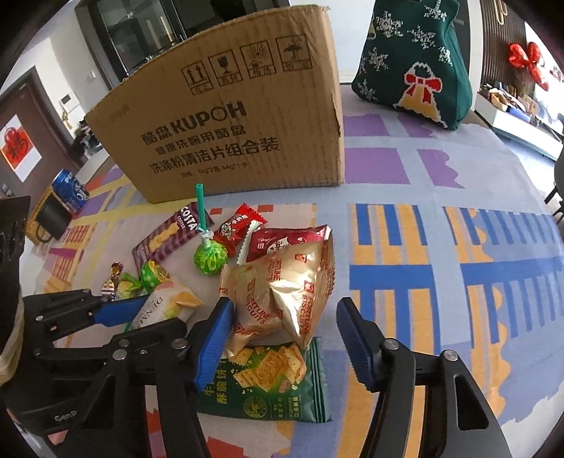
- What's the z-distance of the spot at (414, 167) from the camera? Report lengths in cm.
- The depth is 17.9 centimeters.
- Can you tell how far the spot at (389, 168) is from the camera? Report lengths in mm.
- I'd estimate 184 millimeters.
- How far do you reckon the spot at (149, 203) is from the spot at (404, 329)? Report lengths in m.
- Around 0.299 meters, point to point.
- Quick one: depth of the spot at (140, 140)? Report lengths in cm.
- That's 14.7 centimeters.
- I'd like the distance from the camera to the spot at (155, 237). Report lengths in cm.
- The camera is 18.8 centimeters from the spot at (155, 237).
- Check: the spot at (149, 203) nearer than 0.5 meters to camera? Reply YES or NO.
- YES
